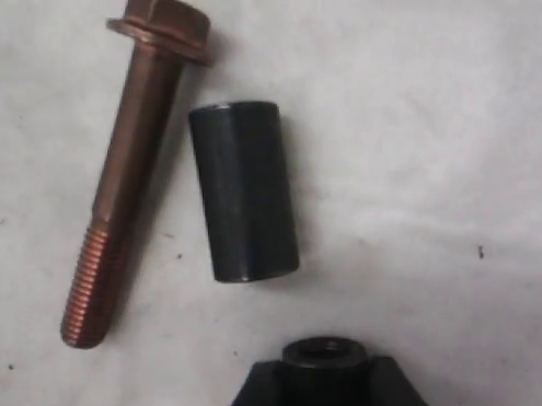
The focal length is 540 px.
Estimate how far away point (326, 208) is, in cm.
11.4
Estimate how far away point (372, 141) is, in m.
0.111
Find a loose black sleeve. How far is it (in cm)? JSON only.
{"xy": [245, 193], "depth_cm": 10.0}
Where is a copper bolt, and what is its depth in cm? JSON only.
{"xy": [130, 174], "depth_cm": 10.7}
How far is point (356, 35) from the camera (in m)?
0.109
